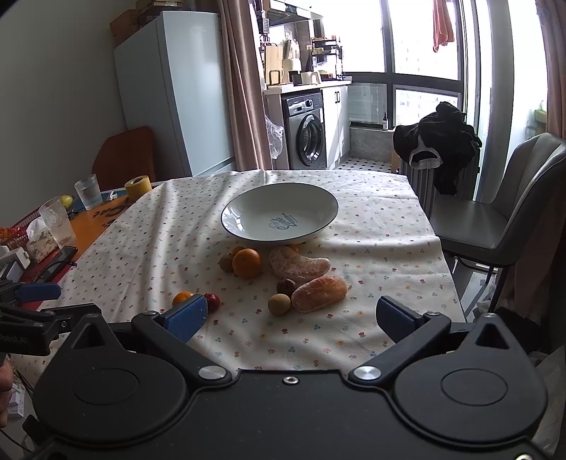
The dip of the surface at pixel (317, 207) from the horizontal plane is 33°.
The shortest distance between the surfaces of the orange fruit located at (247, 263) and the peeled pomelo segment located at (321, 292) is 7.0 centimetres.
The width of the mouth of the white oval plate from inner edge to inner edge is 19.5 centimetres.
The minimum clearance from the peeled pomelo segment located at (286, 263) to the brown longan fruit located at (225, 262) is 5.7 centimetres.
